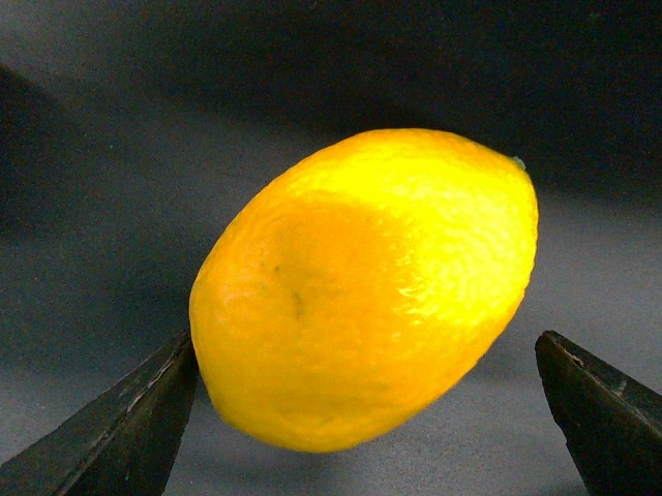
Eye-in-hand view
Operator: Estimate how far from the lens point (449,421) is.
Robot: Approximately 139 millimetres.
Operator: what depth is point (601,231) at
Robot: Around 141 millimetres.
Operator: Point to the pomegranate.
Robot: I don't see a pomegranate.
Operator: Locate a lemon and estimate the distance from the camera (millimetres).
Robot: (362,290), 71 millimetres
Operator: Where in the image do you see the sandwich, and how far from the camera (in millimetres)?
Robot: This photo doesn't show any sandwich.
